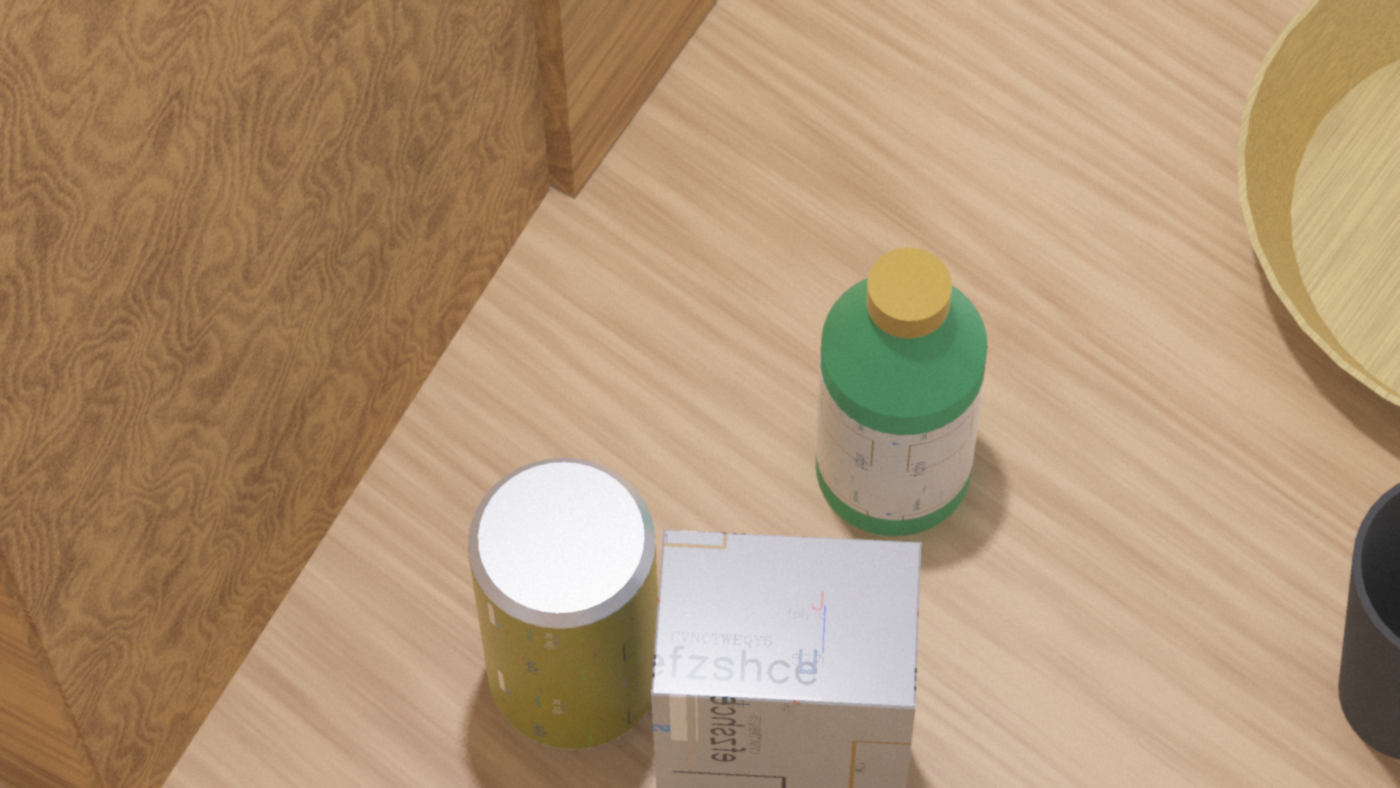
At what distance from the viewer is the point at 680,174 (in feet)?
4.746

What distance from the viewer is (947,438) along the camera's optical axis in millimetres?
1306

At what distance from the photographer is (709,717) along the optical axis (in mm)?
1176

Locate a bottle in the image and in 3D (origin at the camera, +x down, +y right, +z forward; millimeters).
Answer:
(899, 396), at (1, 72, 1276)

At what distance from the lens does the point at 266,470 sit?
1.278 m

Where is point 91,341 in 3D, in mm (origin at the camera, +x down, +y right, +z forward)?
(-16, -187, 1082)

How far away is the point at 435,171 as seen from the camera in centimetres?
130.5

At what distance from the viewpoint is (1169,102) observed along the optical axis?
1461 millimetres

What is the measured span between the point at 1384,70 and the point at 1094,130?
12.4cm

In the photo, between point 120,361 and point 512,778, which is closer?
point 120,361

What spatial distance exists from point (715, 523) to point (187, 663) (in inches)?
8.50

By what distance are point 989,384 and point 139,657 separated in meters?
0.363

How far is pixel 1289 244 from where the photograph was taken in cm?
142.0

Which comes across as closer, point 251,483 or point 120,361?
point 120,361

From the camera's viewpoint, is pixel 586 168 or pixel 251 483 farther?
pixel 586 168

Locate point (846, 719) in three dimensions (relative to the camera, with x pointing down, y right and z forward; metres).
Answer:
(0.108, 0.049, 1.170)

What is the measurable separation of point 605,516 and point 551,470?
2.6cm

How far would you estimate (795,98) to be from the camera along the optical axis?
146.3 cm
